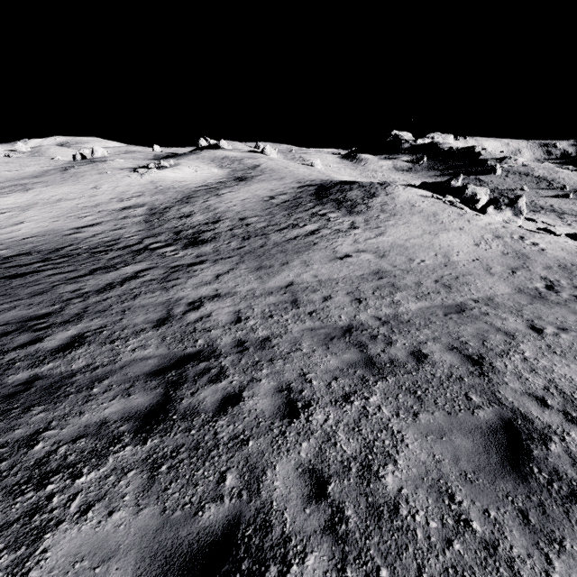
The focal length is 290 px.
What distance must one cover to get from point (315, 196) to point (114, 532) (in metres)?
29.1

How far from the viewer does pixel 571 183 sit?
229ft

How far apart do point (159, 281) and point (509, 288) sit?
14.0 metres

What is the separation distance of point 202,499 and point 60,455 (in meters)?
2.08

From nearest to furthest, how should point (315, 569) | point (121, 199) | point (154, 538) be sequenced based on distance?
point (315, 569), point (154, 538), point (121, 199)

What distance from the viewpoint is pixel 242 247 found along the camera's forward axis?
1681 cm

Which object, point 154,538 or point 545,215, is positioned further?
point 545,215

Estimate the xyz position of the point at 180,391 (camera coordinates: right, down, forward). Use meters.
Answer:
(-1.92, 1.84, 5.15)

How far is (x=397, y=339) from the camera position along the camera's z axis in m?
7.15

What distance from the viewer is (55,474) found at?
3.44 metres

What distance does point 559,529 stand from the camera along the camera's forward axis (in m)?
2.86

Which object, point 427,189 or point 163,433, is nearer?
point 163,433

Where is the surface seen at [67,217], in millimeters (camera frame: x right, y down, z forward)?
(-18676, -5972, 24344)

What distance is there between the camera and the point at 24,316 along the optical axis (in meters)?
8.66

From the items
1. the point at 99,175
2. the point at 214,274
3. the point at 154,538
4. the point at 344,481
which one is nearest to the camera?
the point at 154,538

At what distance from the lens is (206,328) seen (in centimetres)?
783

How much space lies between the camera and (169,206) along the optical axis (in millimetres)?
27719

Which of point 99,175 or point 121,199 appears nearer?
point 121,199

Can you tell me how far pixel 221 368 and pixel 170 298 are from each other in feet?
16.4

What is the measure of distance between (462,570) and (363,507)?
911mm

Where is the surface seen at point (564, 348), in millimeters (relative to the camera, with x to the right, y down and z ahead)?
(6499, 1410, 6785)

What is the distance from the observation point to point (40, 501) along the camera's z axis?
3.11 m

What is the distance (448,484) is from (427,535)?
2.47 feet
